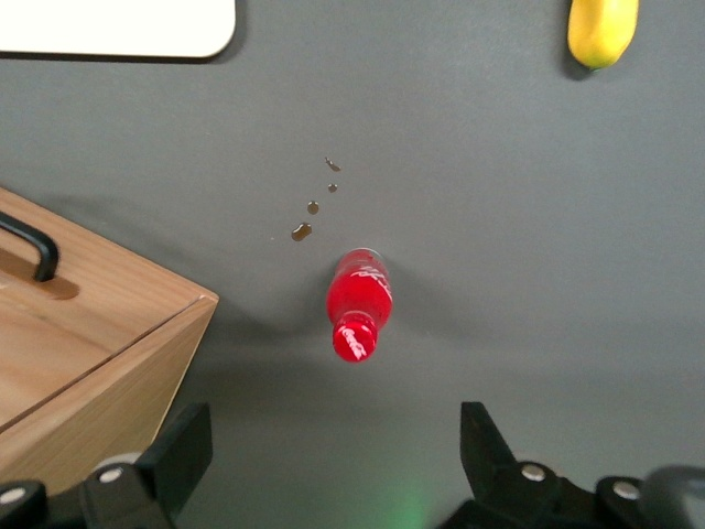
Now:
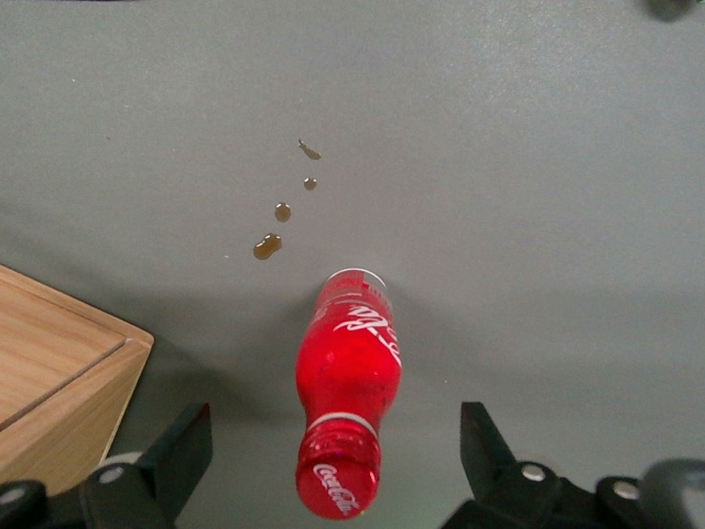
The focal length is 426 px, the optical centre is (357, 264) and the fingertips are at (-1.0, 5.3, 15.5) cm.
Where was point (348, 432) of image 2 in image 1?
[360, 317]
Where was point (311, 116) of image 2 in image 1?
[334, 141]
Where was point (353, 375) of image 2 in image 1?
[362, 297]
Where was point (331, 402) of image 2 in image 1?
[349, 307]
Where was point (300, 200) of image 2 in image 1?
[325, 199]
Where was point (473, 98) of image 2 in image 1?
[446, 129]
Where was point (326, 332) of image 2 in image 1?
[345, 277]
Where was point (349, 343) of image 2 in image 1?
[360, 281]
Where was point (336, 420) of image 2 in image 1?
[352, 314]
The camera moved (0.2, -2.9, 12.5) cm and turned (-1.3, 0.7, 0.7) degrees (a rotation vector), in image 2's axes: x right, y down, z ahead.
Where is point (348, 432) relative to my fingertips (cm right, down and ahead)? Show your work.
Same point in image 1: (360, 317)
Lens distortion: small
Without the rotation = (360, 317) rotated by (1.3, -0.7, -0.7) degrees = (355, 307)
Parallax in y = 307 - 432 = -125 px
Pixels from centre = 307 - 264 = 43 px
Depth = (focal length · move down - pixels from centre · move ahead) / parallax = (426 · (-2.9) - 43 · 12.5) / (-125) = (-1235.4 - 537.5) / (-125) = -1772.9 / (-125) = 14.2 cm
Right of the camera = (x - centre x) · depth / focal length = (348 - 357) · 14.2 / 426 = -0.3 cm
Down from the camera = (y - centre y) · depth / focal length = (432 - 264) · 14.2 / 426 = 5.6 cm
From the fingertips = (right, down, depth) - fingertips = (-0.3, 5.6, 14.2) - (-1.0, 5.3, 15.5) = (0.7, 0.3, -1.3) cm
Would closing now pinch that exact spot? yes
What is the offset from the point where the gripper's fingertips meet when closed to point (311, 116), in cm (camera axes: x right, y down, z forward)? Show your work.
Same point in image 1: (334, 141)
Lens distortion: small
Without the rotation = (334, 141) rotated by (1.3, -0.7, -0.7) degrees = (327, 131)
Parallax in x = 327 - 311 = 16 px
Pixels from centre = 327 - 357 = -30 px
Depth = (focal length · move right - pixels from centre · move ahead) / parallax = (426 · 0.2 - (-30) · 12.5) / 16 = (85.2 - (-375)) / 16 = 460.2 / 16 = 28.8 cm
Right of the camera = (x - centre x) · depth / focal length = (311 - 357) · 28.8 / 426 = -3.1 cm
Down from the camera = (y - centre y) · depth / focal length = (116 - 264) · 28.8 / 426 = -10.0 cm
From the fingertips = (right, down, depth) - fingertips = (-3.1, -10.0, 28.8) - (-1.0, 5.3, 15.5) = (-2.1, -15.3, 13.3) cm
Would closing now pinch that exact spot? no
